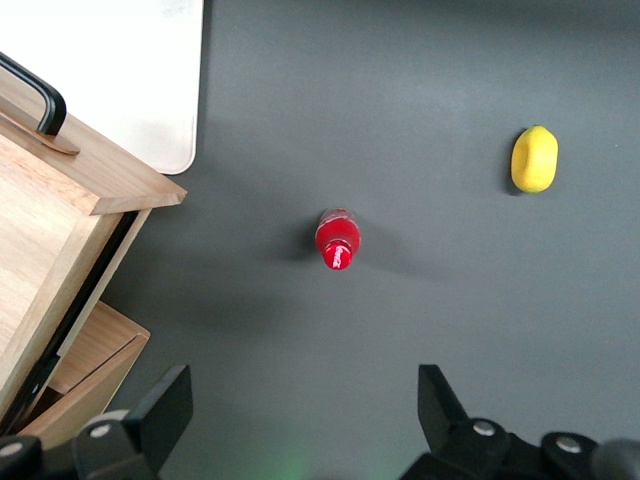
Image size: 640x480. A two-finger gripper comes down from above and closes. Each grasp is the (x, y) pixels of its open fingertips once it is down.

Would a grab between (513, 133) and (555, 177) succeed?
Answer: Yes

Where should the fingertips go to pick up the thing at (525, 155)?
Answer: [[503, 166], [559, 155]]

